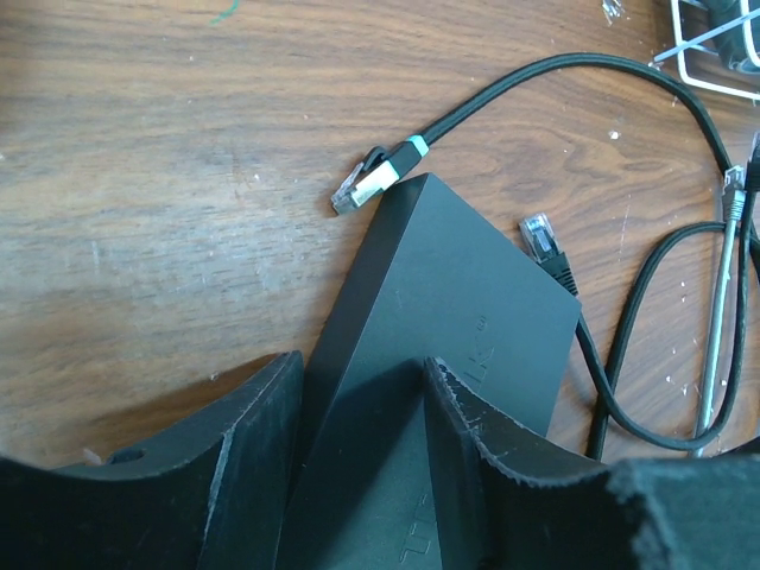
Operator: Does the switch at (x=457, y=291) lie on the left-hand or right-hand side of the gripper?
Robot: right
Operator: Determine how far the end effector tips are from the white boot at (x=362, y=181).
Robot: 62 mm
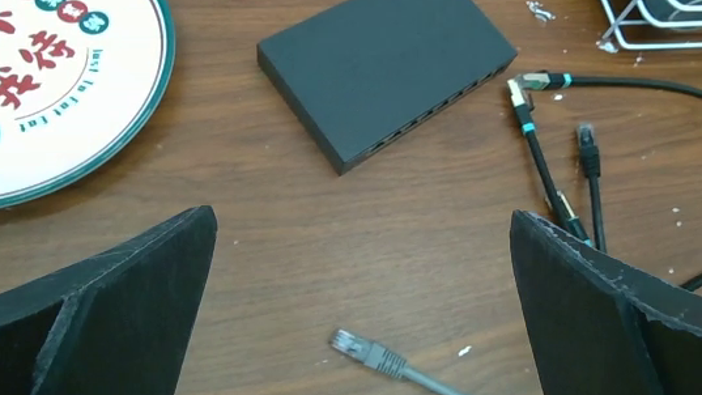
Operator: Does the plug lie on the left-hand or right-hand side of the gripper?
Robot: right
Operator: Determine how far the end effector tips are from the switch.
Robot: 209 mm
